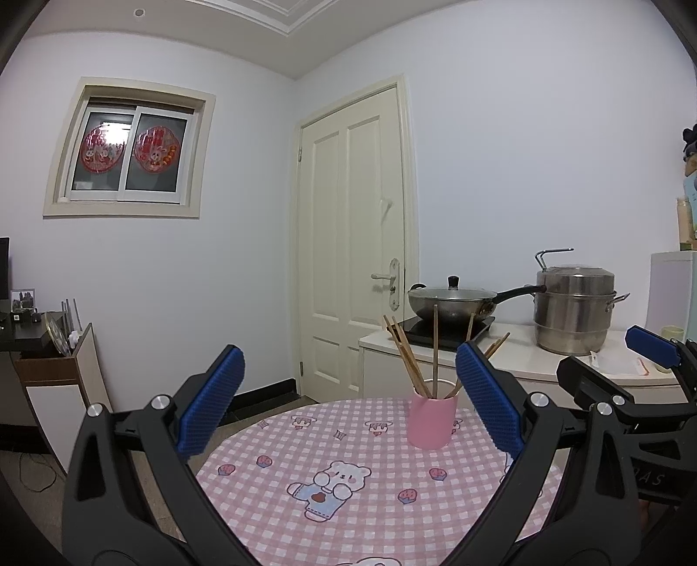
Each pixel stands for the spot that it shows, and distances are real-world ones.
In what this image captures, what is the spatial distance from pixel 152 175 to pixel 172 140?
0.264 m

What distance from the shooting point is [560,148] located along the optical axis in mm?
762

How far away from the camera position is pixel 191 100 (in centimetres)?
127.9

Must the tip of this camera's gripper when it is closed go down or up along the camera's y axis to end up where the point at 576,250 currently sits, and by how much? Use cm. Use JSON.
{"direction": "up", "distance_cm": 10.2}

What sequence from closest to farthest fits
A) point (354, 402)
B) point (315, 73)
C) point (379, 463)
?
point (379, 463) < point (354, 402) < point (315, 73)

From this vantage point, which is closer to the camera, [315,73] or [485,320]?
[485,320]

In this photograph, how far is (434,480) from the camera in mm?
295

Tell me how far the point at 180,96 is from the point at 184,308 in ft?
4.422

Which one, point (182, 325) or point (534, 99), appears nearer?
point (534, 99)

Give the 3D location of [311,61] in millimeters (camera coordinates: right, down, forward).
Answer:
(-310, -1639, 1658)

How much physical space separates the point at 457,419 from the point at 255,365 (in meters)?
1.564

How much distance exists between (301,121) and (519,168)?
1556 mm

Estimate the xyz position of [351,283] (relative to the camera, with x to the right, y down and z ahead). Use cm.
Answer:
(0.3, 8.1, 153.0)

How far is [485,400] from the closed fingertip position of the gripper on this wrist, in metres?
0.071

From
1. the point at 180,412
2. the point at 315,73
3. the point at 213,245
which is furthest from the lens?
the point at 315,73

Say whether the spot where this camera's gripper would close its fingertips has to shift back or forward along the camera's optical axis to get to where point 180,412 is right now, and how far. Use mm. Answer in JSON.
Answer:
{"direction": "back", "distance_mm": 65}

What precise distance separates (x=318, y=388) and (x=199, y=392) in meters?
1.865

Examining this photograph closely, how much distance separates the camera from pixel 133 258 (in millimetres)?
1120

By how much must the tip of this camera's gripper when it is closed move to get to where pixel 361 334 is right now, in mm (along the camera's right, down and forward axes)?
(59, 335, 1360)

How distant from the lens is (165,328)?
49.36 inches

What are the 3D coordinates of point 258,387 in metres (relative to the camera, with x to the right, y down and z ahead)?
(-0.659, 0.846, 1.708)

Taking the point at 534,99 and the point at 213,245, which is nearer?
the point at 534,99

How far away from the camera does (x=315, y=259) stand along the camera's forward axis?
1.725m

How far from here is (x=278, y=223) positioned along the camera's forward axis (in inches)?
72.67

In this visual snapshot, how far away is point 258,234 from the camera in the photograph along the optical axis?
67.93 inches

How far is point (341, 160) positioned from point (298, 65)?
1047 mm

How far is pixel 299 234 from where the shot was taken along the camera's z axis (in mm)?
1830
